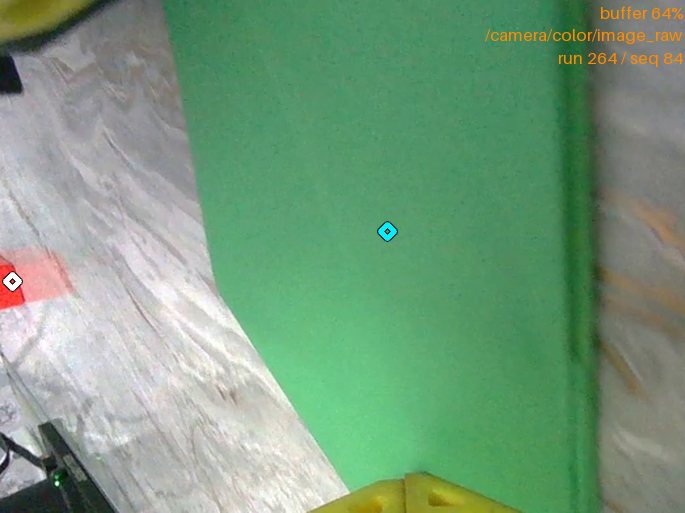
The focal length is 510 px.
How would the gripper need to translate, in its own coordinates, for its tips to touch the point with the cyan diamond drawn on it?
To get to the point with the cyan diamond drawn on it: 0.3 centimetres to the left, 4.9 centimetres up and 0.9 centimetres forward.
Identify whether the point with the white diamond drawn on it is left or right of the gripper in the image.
Easy: left.
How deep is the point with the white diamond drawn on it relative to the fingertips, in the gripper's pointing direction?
26.0 centimetres from the fingertips.
